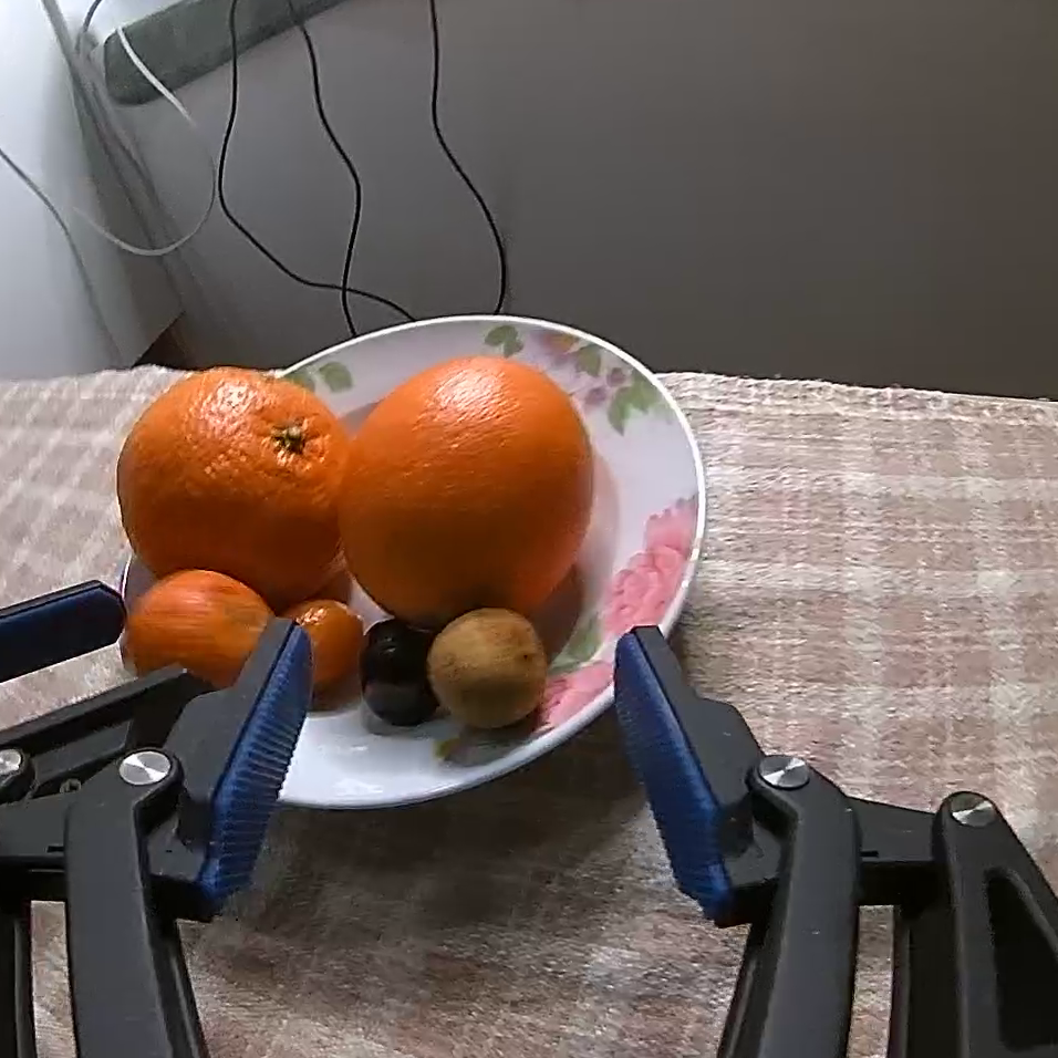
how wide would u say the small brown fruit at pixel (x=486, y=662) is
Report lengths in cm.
About 2.5 cm
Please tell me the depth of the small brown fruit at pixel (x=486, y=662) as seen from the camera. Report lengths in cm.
About 13.8 cm
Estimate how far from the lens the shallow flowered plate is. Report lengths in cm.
About 17.1 cm
